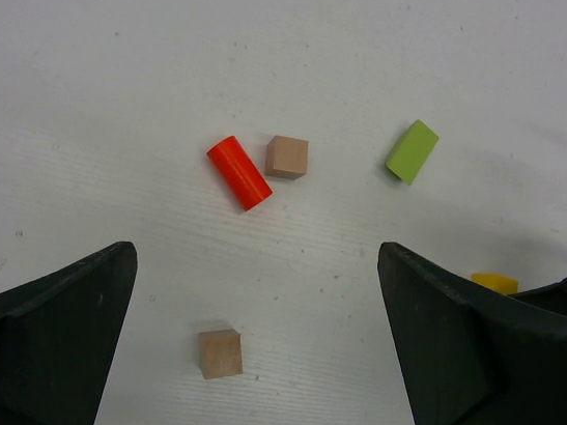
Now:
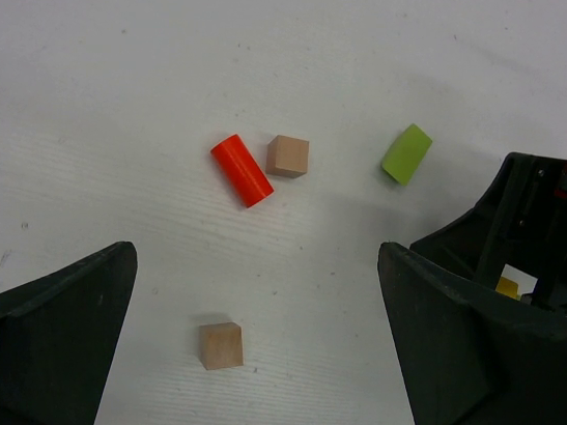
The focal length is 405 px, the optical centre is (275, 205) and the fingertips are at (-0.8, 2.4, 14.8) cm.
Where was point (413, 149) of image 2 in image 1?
[418, 146]
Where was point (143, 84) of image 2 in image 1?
[137, 86]
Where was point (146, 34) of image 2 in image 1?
[140, 36]
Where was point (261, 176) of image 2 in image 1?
[259, 178]
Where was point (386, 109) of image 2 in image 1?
[389, 105]
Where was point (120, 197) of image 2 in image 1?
[116, 203]
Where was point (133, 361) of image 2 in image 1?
[131, 369]
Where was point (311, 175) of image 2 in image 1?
[311, 176]
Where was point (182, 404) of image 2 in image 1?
[183, 414]
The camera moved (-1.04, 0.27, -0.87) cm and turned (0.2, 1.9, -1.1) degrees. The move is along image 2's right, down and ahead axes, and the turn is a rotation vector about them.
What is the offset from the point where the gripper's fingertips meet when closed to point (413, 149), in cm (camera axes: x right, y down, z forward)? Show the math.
Match in image 1: (418, 146)
Lens distortion: small
With the camera's turn undone = (418, 146) rotated by (-0.2, -1.9, 1.1) degrees = (404, 151)
Disparity in x = 404 - 413 = -9 px, too small to triangulate
Depth by eye ≈ 34.1 cm
Right of the camera = (x - centre x) · depth / focal length = (413 - 275) · 34.1 / 405 = 11.6 cm
Down from the camera = (y - centre y) · depth / focal length = (149 - 205) · 34.1 / 405 = -4.7 cm
From the fingertips = (right, down, depth) - fingertips = (11.6, -4.7, 34.1) - (-0.8, 2.4, 14.8) = (12.4, -7.1, 19.3) cm
Between the fingers? no
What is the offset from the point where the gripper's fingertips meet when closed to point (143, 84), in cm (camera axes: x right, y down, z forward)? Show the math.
Match in image 1: (137, 86)
Lens distortion: small
With the camera's turn undone = (137, 86) rotated by (-0.2, -1.9, 1.1) degrees = (124, 83)
Disparity in x = 124 - 143 = -19 px
Pixels from centre = 124 - 275 = -151 px
Depth = (focal length · move right - pixels from centre · move ahead) / disparity = (405 · (-1.04) - (-151) · (-0.87)) / (-19) = (-421.2 - 131.37) / (-19) = -552.57 / (-19) = 29.1 cm
Right of the camera = (x - centre x) · depth / focal length = (143 - 275) · 29.1 / 405 = -9.5 cm
Down from the camera = (y - centre y) · depth / focal length = (84 - 205) · 29.1 / 405 = -8.7 cm
From the fingertips = (right, down, depth) - fingertips = (-9.5, -8.7, 29.1) - (-0.8, 2.4, 14.8) = (-8.7, -11.1, 14.3) cm
Between the fingers? no
